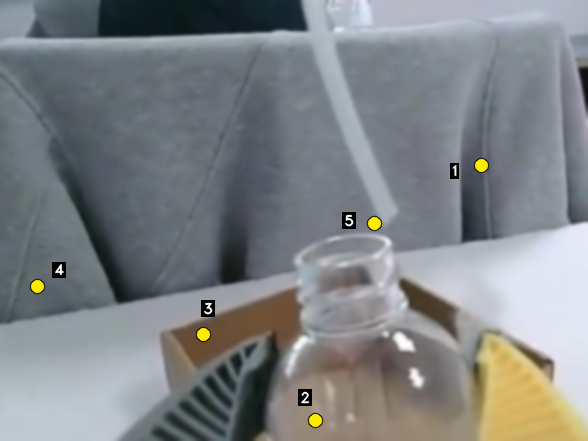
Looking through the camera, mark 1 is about fifty-two centimetres away.
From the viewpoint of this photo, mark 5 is fifty-two centimetres away.
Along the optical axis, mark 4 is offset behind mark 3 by thirteen centimetres.
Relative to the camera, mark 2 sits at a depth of eleven centimetres.
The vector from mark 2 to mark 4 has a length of forty-four centimetres.
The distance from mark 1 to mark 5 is eleven centimetres.
